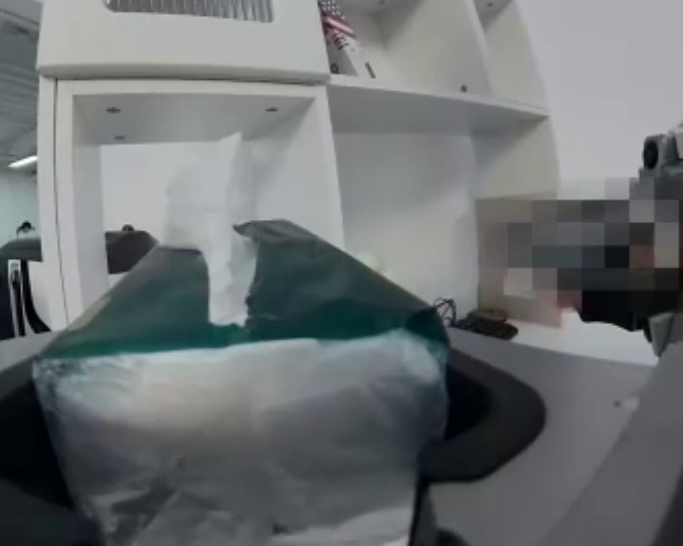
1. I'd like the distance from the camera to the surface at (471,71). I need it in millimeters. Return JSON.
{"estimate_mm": 541}
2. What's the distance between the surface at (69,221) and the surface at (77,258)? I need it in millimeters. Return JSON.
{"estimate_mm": 33}
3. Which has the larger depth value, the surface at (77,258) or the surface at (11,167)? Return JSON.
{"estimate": "surface at (11,167)"}
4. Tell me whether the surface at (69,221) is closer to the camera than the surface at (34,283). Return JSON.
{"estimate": true}
